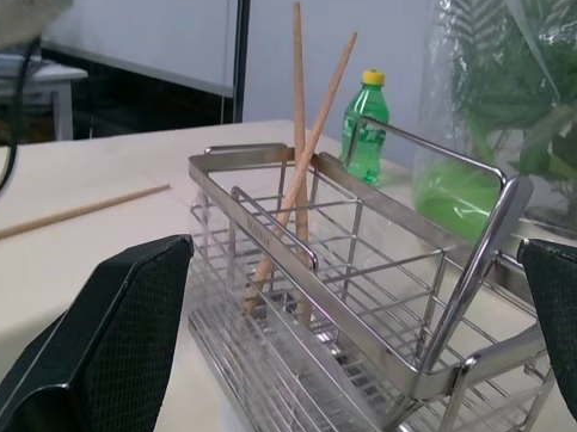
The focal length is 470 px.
Of the two, pixel x=320, y=297 and pixel x=151, y=346, which is closest to the camera? Pixel x=151, y=346.
How far away does pixel x=403, y=375 sit from the point where this was shot? Report lengths in centimetres. 15.1 cm.
What's the distance to pixel x=428, y=185 from the camera position? Report lengths in centimetres. 44.2 cm.
How far back from the lens is pixel x=100, y=343? Report lengths in centimetres. 6.1 cm.
camera to pixel x=416, y=395 distance pls
Report lengths in centimetres. 14.8 cm.
Taking depth into account, what's the distance between pixel x=320, y=297 and pixel x=96, y=297? Report lengths in centimetres. 12.7 cm.
What's the 3D distance pixel x=403, y=375 to pixel x=151, y=346? Report lengths in centimetres. 10.0 cm.
